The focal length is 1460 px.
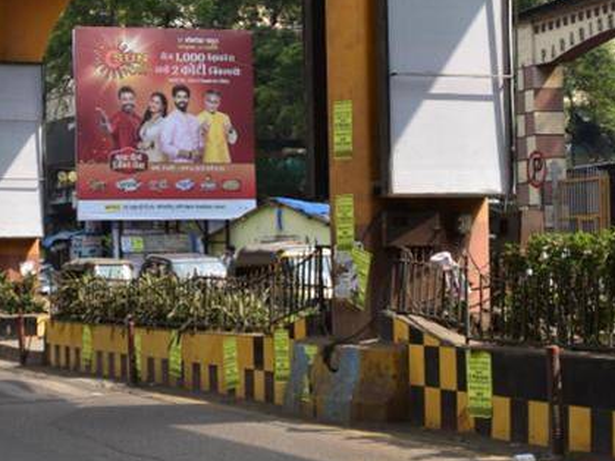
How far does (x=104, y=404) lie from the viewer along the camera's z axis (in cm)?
1648

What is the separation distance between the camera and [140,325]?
791 inches

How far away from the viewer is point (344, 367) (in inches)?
537

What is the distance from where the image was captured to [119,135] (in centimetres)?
3732

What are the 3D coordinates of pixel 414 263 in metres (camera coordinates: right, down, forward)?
(0.99, 0.31, 13.79)

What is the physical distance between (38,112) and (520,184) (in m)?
10.5

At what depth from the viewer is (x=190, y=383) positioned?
18.2 meters

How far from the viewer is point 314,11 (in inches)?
627

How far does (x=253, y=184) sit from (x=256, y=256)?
8.45m

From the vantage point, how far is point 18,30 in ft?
101

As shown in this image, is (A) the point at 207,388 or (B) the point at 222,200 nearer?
(A) the point at 207,388

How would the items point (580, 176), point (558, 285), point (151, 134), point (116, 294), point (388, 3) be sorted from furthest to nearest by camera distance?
point (151, 134) > point (580, 176) > point (116, 294) > point (388, 3) > point (558, 285)

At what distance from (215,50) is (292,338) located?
77.0 feet

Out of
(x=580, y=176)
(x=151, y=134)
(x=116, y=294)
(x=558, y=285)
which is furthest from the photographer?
(x=151, y=134)

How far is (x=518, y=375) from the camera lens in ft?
37.5

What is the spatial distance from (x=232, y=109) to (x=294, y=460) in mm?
27975

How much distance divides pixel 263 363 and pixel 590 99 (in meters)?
40.0

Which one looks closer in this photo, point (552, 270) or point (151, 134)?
point (552, 270)

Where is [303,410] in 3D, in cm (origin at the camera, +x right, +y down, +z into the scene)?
(-5, 178, 1455)

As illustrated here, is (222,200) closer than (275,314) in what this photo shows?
No

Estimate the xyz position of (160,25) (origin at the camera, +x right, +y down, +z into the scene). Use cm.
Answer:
(-495, -693, 4928)

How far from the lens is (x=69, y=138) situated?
53532mm

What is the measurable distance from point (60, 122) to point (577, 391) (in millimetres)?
45474
